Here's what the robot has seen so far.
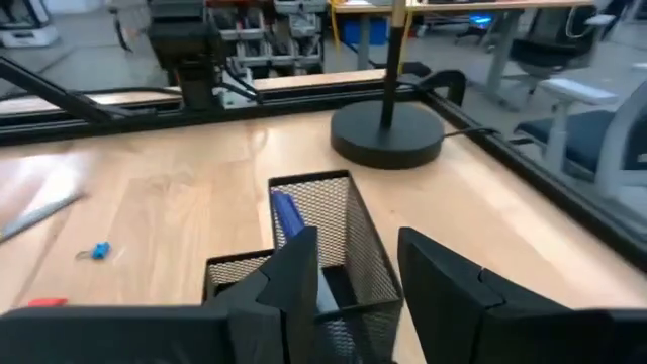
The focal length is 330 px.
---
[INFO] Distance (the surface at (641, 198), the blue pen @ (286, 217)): 70in
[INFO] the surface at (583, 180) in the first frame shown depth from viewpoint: 48in
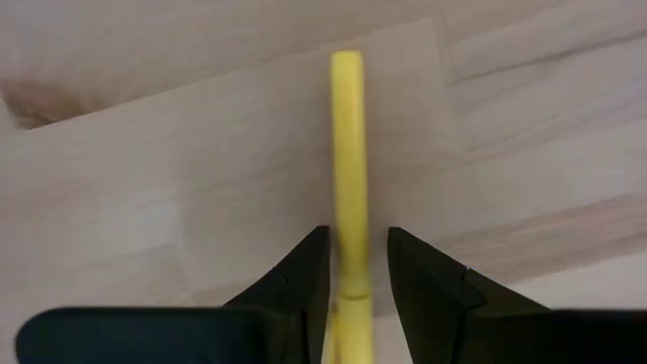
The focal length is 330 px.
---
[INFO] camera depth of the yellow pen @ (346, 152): 4in
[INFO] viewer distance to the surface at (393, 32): 4in
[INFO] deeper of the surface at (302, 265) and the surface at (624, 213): the surface at (624, 213)
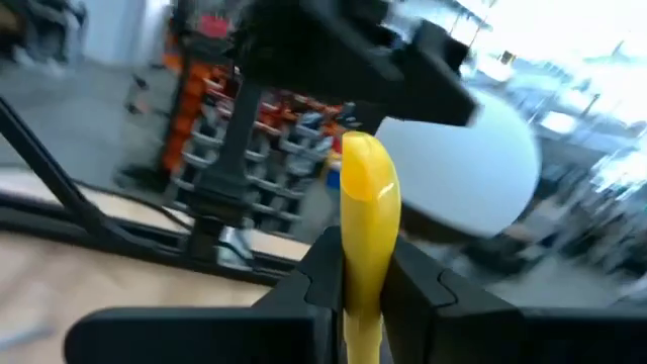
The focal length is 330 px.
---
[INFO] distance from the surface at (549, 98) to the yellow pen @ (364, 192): 204in
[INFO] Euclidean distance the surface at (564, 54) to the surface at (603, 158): 56in
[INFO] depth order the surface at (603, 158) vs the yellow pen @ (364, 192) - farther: the surface at (603, 158)
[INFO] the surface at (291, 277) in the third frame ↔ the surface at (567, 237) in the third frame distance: 213in
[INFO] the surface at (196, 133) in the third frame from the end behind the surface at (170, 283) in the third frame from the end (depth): 8in
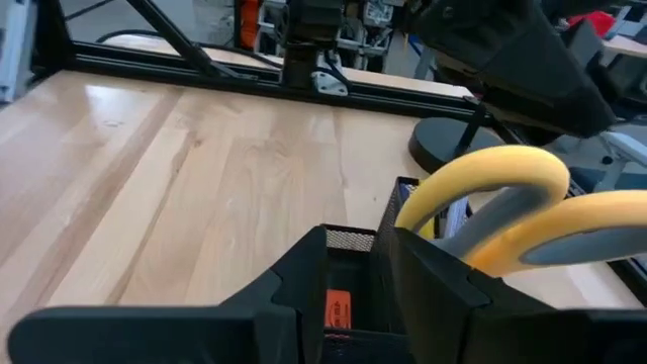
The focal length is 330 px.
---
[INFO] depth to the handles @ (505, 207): 4in
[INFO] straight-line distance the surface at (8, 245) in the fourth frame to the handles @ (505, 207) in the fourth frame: 14in
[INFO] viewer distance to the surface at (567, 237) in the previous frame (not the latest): 171in
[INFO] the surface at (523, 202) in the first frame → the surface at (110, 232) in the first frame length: 16in
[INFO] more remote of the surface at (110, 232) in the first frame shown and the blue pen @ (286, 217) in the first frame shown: the surface at (110, 232) in the first frame shown
